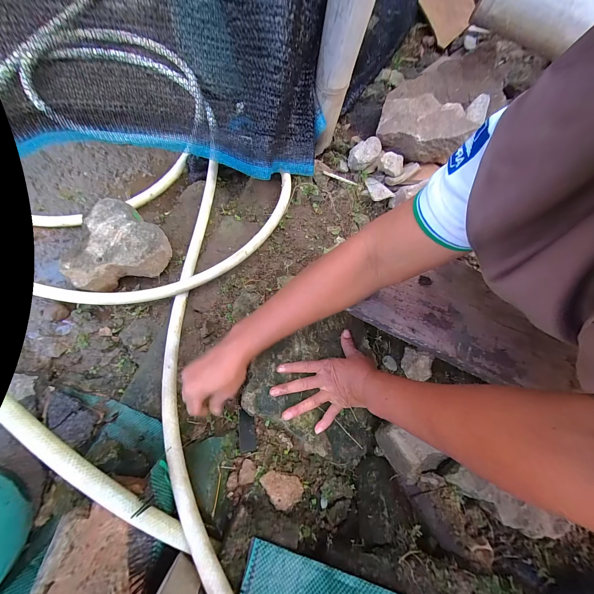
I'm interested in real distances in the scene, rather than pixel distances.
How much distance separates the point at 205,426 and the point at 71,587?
0.183 metres

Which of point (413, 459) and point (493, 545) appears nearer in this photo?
point (413, 459)

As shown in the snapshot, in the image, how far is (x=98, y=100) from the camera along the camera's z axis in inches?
15.81

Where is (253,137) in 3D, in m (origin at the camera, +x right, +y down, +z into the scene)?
(-0.075, -0.275, 0.440)

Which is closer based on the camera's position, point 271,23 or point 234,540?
point 234,540

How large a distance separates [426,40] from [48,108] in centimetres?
93.5

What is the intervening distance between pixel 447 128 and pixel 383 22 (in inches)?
19.34

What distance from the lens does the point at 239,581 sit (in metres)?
0.271

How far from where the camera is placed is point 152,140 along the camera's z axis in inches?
18.97

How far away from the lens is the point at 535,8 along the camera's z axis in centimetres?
39.1

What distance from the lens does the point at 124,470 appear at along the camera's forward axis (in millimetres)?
331

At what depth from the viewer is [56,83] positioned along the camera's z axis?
14.21 inches

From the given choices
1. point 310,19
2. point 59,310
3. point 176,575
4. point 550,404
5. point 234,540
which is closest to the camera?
point 550,404

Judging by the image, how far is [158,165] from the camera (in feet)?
1.974

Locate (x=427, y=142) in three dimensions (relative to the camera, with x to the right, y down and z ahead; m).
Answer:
(0.264, -0.311, 0.516)

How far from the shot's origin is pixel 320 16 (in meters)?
0.395

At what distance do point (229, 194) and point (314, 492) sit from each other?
0.570 meters

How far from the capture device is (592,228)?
0.146 metres

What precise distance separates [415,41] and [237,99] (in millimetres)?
683

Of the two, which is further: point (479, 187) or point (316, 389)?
point (316, 389)

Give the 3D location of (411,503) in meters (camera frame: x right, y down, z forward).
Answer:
(0.170, 0.308, 0.381)

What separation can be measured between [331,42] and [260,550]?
0.699m

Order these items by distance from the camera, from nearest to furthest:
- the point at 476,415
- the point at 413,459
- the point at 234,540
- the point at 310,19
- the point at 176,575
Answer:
the point at 476,415
the point at 176,575
the point at 234,540
the point at 413,459
the point at 310,19
